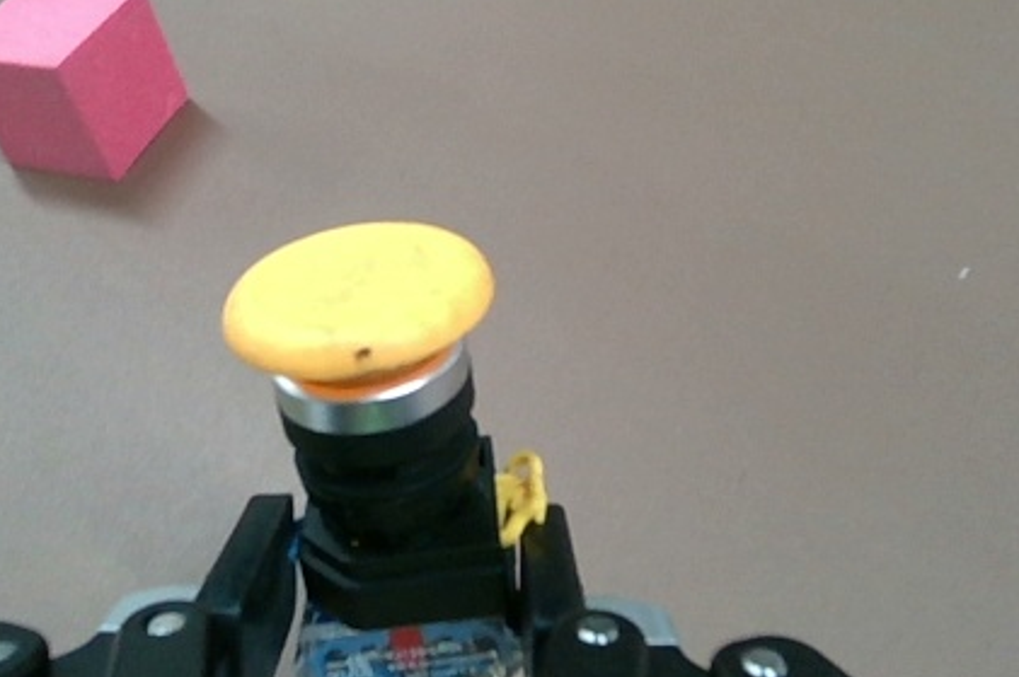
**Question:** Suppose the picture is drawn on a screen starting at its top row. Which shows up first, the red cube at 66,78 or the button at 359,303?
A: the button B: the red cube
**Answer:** B

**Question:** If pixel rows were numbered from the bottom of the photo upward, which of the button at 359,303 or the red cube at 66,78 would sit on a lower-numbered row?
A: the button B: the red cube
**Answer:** A

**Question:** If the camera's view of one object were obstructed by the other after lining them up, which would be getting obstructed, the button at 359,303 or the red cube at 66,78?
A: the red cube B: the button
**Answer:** A

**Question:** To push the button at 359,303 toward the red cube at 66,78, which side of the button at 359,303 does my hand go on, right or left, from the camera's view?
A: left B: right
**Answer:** B

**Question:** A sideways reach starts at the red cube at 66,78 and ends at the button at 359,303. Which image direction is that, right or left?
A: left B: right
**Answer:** B

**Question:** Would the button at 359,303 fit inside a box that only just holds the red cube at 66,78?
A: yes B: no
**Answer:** A

